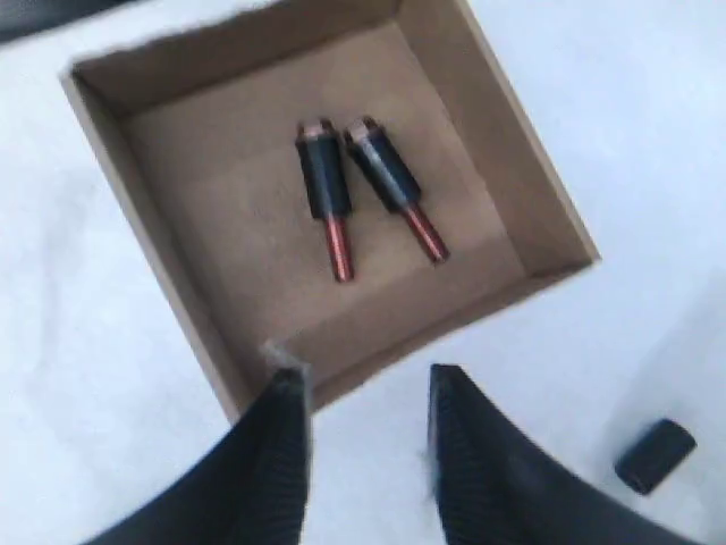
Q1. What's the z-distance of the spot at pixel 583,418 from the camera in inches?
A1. 10.4 inches

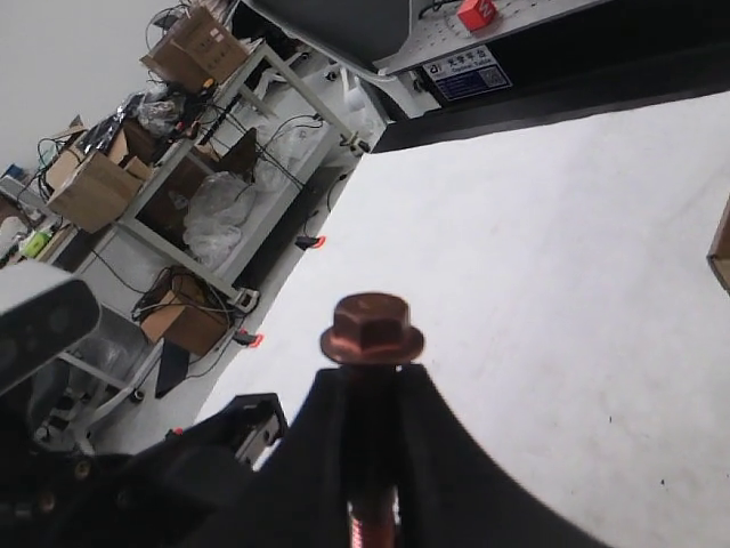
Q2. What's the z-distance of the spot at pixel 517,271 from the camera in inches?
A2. 18.9 inches

